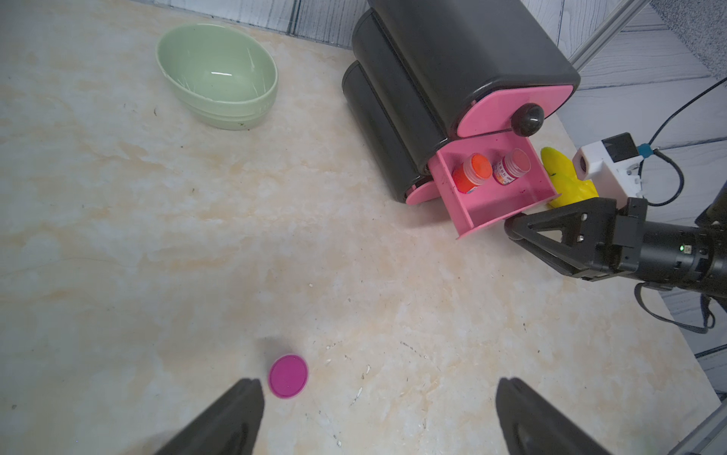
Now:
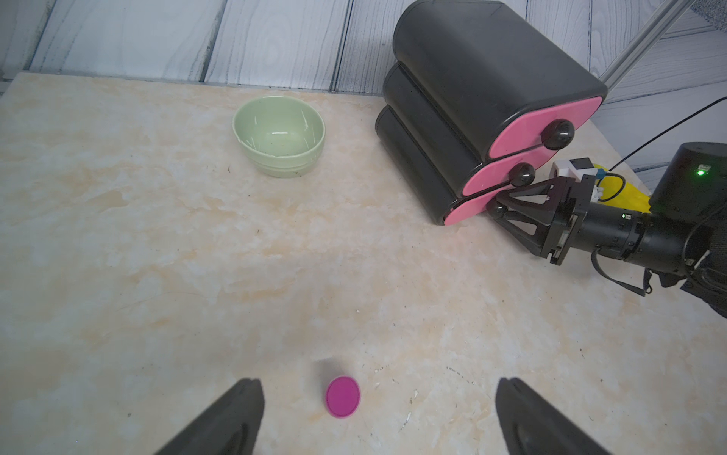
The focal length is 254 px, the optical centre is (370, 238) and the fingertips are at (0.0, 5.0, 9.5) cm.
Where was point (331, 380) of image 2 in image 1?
[276, 359]
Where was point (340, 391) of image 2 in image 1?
[286, 370]
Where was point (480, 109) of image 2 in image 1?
[451, 75]
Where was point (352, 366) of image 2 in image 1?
[301, 343]
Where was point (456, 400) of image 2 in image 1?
[408, 374]
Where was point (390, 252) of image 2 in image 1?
[349, 224]
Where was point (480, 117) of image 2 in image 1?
[450, 85]
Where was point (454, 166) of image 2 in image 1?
[419, 138]
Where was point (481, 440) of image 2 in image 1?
[429, 410]
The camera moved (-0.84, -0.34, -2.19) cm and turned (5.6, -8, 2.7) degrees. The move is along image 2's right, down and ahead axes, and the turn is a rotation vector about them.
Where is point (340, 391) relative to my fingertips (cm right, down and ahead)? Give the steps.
In image 1: (286, 370)
Lens distortion: small
Corrected for the turn = (286, 370) rotated by (-5.6, 8, -2.7) degrees = (327, 401)
Shift in x = 327 − 340 = -13 px
Pixels from centre = 327 − 370 = -43 px
Depth = (focal length × move right − pixels from centre × move ahead) / shift = (254 × (-0.84) − (-43) × (-2.19)) / (-13) = (-213.36 − 94.17) / (-13) = -307.53 / (-13) = 23.7 cm
Right of the camera ≈ -2.8 cm
Down from the camera ≈ 13.3 cm
Offset = (right, down, depth) − fingertips = (-2.8, 13.3, 23.7) − (0.0, 5.0, 9.5) = (-2.8, 8.3, 14.2) cm
If I closed now, would that point be between the fingertips? no
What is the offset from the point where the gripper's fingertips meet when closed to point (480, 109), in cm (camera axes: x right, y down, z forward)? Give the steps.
In image 1: (451, 75)
Lens distortion: small, but non-square pixels can throw off triangulation
Depth by eye ≈ 25.1 cm
Right of the camera ≈ 10.9 cm
Down from the camera ≈ -12.0 cm
Offset = (right, down, depth) − fingertips = (10.9, -12.0, 25.1) − (0.0, 5.0, 9.5) = (10.9, -17.0, 15.6) cm
If I closed now, would that point be between the fingertips? no
